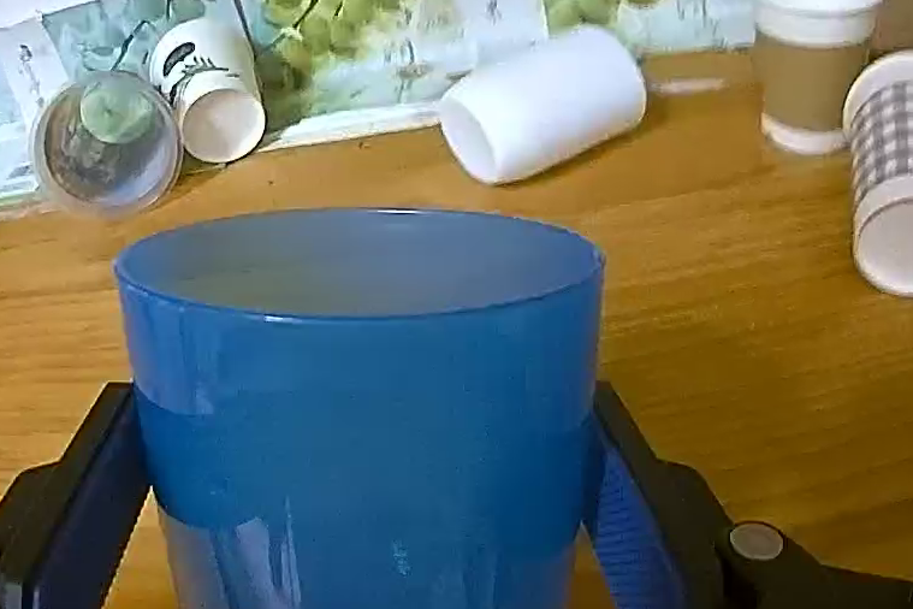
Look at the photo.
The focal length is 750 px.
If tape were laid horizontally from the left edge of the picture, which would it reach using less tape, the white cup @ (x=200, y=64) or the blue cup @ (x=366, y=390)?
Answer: The white cup
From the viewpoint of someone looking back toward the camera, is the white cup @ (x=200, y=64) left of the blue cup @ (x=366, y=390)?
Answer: No
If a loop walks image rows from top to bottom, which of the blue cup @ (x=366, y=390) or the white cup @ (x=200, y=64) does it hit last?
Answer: The blue cup
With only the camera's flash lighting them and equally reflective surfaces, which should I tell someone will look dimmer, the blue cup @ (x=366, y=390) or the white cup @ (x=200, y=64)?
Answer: The white cup
